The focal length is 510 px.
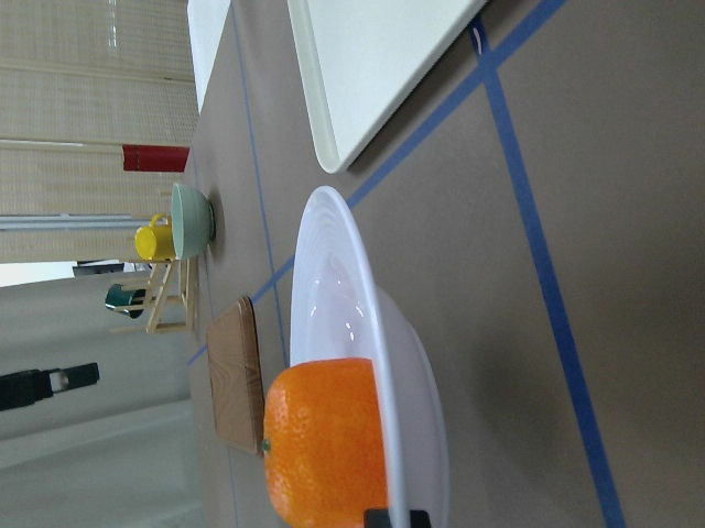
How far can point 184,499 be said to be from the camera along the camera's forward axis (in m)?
1.592

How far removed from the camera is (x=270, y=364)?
25.03 inches

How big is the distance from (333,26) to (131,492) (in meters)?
1.579

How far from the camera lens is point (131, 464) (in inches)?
61.41

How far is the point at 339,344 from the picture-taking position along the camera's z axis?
0.290 meters

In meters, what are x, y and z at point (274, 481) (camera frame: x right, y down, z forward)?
(-0.028, 0.078, 0.181)

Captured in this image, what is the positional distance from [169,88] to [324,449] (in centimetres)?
215.1

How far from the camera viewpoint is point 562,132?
0.219 m

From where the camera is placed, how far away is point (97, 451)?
1.535 metres

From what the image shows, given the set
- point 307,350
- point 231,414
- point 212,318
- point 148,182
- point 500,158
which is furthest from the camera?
point 148,182

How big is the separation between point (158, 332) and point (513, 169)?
105.3 cm

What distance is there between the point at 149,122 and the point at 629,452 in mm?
2067

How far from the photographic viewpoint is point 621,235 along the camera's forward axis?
19.7 cm

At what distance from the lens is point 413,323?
0.333 m

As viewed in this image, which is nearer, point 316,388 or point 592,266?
point 316,388

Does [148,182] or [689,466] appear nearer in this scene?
[689,466]

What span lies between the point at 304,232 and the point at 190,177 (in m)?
0.855

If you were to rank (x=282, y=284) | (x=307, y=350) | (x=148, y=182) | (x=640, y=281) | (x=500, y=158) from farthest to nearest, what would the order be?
(x=148, y=182) → (x=282, y=284) → (x=307, y=350) → (x=500, y=158) → (x=640, y=281)

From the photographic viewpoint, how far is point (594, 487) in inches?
8.40

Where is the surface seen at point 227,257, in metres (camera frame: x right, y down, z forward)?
(-0.201, -0.007, 0.811)

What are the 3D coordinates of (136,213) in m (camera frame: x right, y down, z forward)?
(-0.773, -0.172, 1.808)

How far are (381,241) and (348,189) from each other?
0.219 feet

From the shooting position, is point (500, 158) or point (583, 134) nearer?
point (583, 134)
